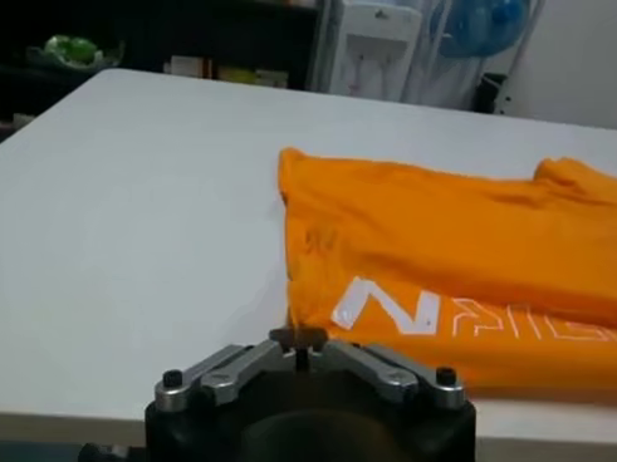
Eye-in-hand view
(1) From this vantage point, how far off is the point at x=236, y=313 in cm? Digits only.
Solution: 25.2
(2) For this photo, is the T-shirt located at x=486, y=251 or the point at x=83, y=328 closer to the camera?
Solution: point at x=83, y=328
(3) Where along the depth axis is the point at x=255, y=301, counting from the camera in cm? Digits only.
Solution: 26.3
